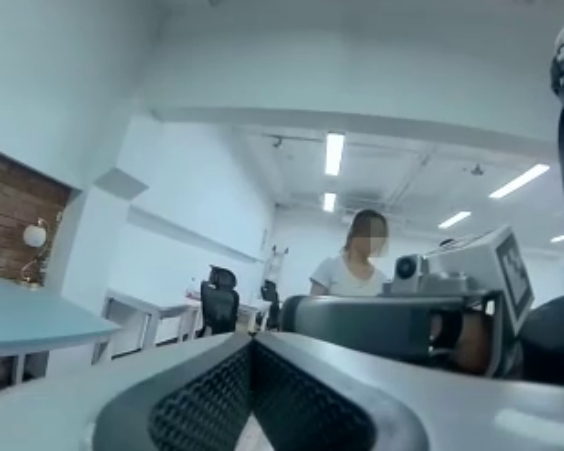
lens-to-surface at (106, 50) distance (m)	1.39
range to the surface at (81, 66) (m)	1.25
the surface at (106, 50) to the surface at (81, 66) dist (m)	0.25
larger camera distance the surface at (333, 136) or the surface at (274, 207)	surface at (274, 207)
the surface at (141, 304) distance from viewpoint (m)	1.86
